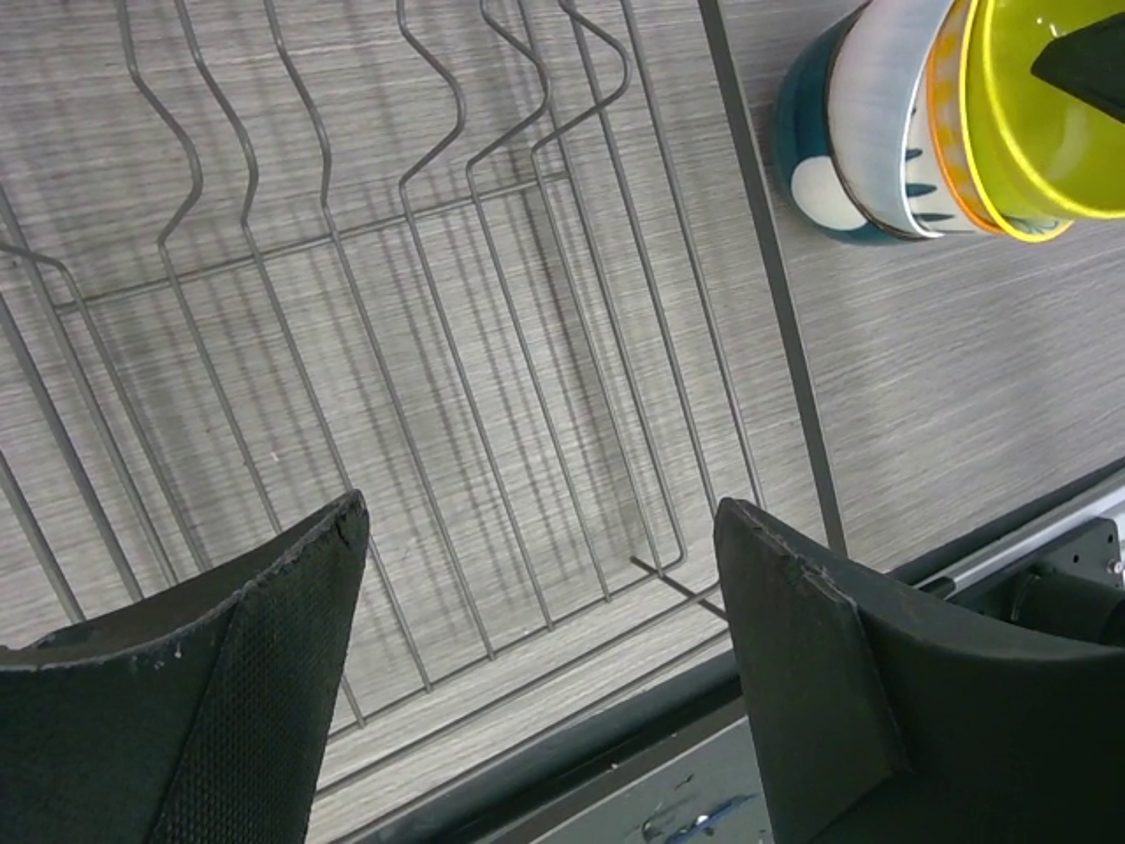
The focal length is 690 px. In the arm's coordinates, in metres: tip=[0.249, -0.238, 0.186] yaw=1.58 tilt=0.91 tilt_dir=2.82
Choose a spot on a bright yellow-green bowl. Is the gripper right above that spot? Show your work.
Bright yellow-green bowl: at (1048, 150)
Going straight down, the gripper lands at: (405, 454)
Gap right in the image ≈ 0.208 m
Gap up in the image ≈ 0.115 m
Image right, in the arm's axes = (cos(yaw), sin(yaw)) = (cos(1.58), sin(1.58)) = (-0.009, 1.000)
Image up, in the arm's axes = (-sin(yaw), cos(yaw)) = (-1.000, -0.009)
Move = gap right × image right + gap up × image up = 0.208 × (-0.009, 1.000) + 0.115 × (-1.000, -0.009) = (-0.117, 0.207) m
New position = tip + move = (0.249, -0.238) + (-0.117, 0.207) = (0.132, -0.031) m
Length of the move = √((-0.117)² + 0.207²) = 0.238 m
Lined up (within 0.02 m)? 0.238 ≥ 0.02, so no
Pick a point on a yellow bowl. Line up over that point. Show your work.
Yellow bowl: at (946, 69)
Going straight down, the gripper lands at: (405, 454)
Gap right in the image ≈ 0.172 m
Gap up in the image ≈ 0.143 m
Image right, in the arm's axes = (cos(yaw), sin(yaw)) = (cos(1.58), sin(1.58)) = (-0.009, 1.000)
Image up, in the arm's axes = (-sin(yaw), cos(yaw)) = (-1.000, -0.009)
Move = gap right × image right + gap up × image up = 0.172 × (-0.009, 1.000) + 0.143 × (-1.000, -0.009) = (-0.145, 0.171) m
New position = tip + move = (0.249, -0.238) + (-0.145, 0.171) = (0.104, -0.067) m
Length of the move = √((-0.145)² + 0.171²) = 0.224 m
Lined up before the move (within 0.02 m)? 0.224 ≥ 0.02, so no
